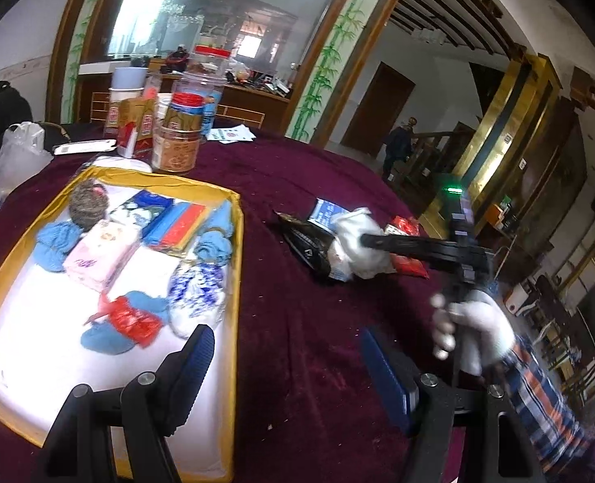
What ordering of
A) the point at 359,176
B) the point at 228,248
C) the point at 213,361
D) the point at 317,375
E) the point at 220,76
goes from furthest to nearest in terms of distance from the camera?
the point at 359,176
the point at 220,76
the point at 228,248
the point at 317,375
the point at 213,361

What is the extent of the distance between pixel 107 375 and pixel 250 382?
120 mm

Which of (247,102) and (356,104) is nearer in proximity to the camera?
(247,102)

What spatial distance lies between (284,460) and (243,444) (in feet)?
0.114

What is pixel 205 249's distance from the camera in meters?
0.253

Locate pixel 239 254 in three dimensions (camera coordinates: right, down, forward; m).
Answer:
(-0.055, 0.013, 0.234)

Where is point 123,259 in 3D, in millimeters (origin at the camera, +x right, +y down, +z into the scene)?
(-170, 15, 202)

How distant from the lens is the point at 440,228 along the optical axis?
2.079m

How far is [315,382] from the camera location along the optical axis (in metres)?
0.203

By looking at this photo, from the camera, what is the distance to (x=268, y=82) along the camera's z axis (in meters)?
1.134

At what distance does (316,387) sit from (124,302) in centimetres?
17.9

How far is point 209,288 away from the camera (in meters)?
0.209

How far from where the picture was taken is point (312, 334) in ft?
0.807

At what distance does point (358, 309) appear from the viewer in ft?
0.986

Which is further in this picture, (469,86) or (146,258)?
(469,86)

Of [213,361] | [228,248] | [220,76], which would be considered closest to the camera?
[213,361]

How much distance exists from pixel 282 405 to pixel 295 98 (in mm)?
1344

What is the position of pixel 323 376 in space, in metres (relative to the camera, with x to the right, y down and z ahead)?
(0.025, 0.126, 0.211)

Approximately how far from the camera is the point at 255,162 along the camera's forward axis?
0.532 meters

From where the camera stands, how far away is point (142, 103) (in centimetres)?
32.1

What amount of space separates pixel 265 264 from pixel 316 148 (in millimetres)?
589

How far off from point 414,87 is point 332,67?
159.18 inches

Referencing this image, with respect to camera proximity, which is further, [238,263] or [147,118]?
[147,118]
